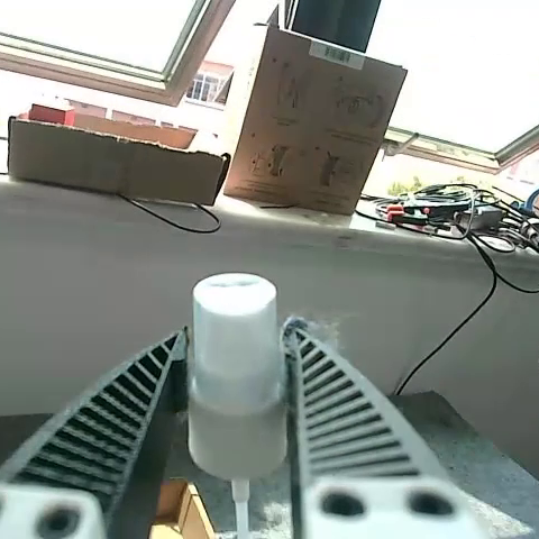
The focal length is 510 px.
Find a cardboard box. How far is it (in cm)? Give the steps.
Pixel: (52, 154)
Endpoints: (9, 147), (221, 181)
Size in pixels = √((221 − 9)² + (181 − 147)²) = 215 px
Physical size ≈ 17.8 cm
Depth = focal length × physical size / size in pixels = 510 × 17.8 / 215 = 42.2 cm
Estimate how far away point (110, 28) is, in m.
0.804
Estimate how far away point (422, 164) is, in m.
1.267
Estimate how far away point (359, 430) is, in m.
0.094
